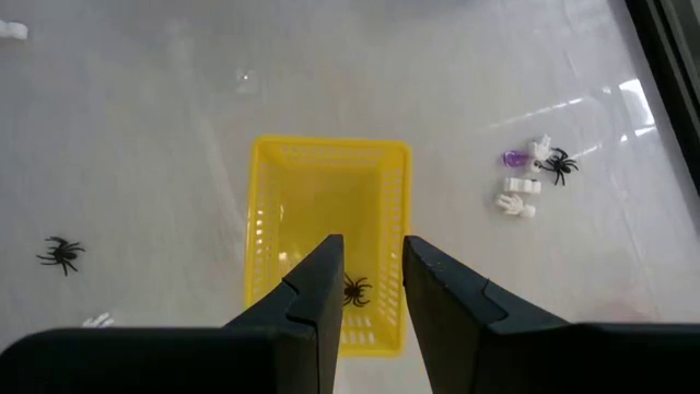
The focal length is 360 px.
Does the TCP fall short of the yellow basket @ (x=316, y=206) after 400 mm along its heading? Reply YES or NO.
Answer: NO
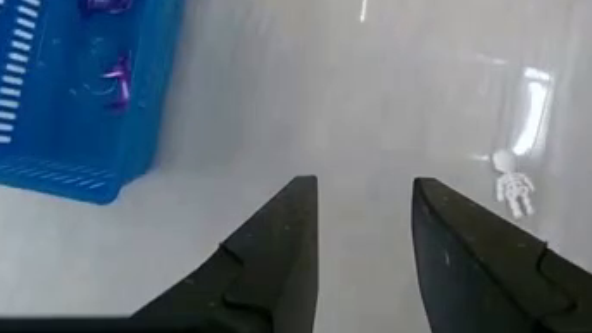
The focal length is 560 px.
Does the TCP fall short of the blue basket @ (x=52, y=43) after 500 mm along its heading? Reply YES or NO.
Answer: NO
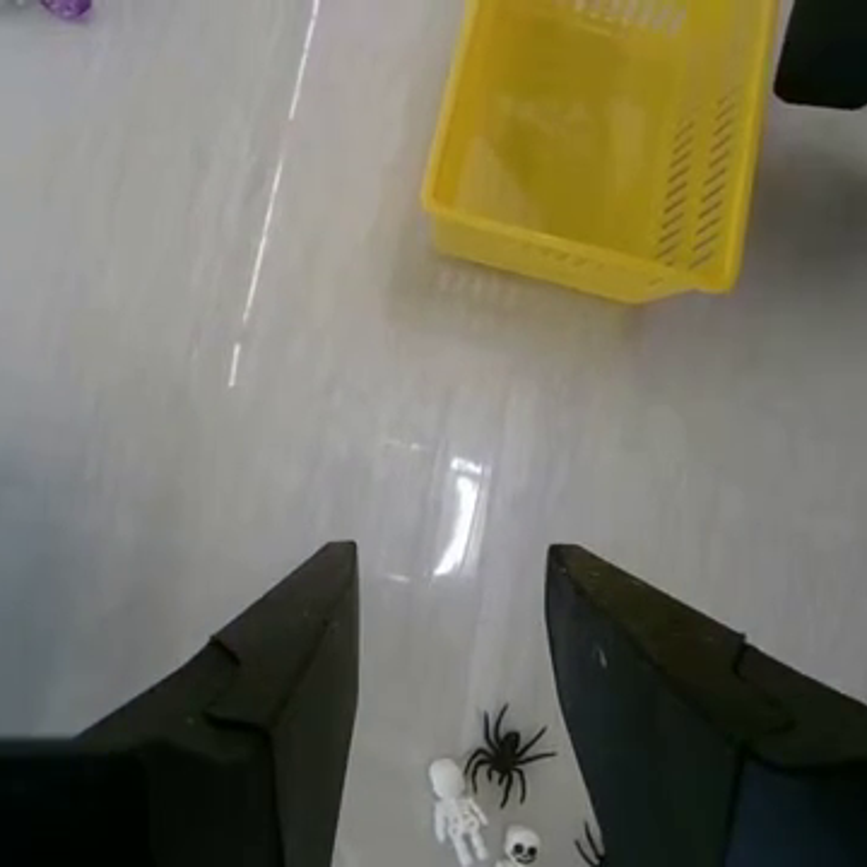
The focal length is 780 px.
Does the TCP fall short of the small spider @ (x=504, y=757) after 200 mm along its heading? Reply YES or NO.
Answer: NO
